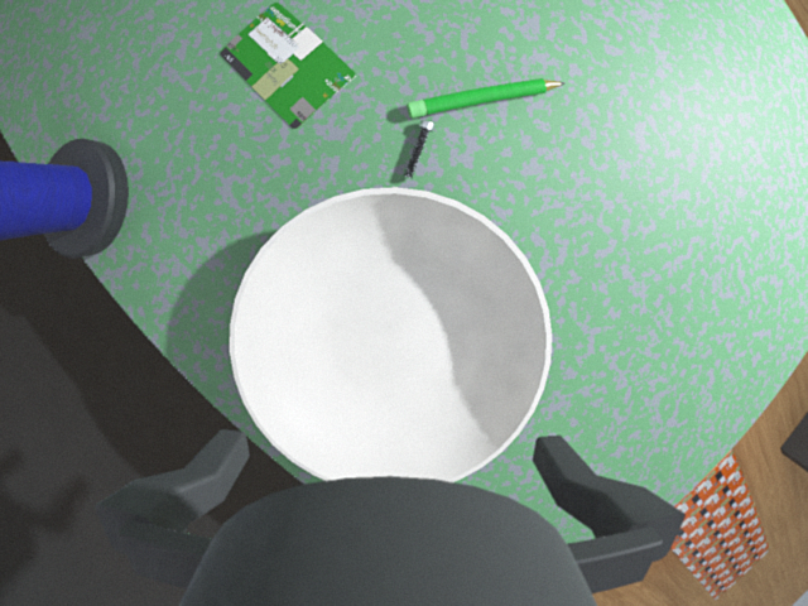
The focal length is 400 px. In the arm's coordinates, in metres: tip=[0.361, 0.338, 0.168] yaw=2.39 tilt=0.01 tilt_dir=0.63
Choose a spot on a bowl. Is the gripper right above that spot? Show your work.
Bowl: pixel (390, 337)
Going straight down, the gripper lands at: (393, 320)
Gap right in the image ≈ -0.002 m
Gap up in the image ≈ -0.011 m
Image right, in the arm's axes = (cos(yaw), sin(yaw)) = (cos(2.39), sin(2.39)) = (-0.731, 0.683)
Image up, in the arm's axes = (-sin(yaw), cos(yaw)) = (-0.683, -0.731)
Move = gap right × image right + gap up × image up = -0.002 × (-0.731, 0.683) + (-0.011) × (-0.683, -0.731) = (0.009, 0.007) m
Goal = tip + move = (0.361, 0.338) + (0.009, 0.007) = (0.370, 0.345) m
Length of the move = √(0.009² + 0.007²) = 0.011 m
Lined up (within 0.02 m)? 0.011 < 0.02, so yes
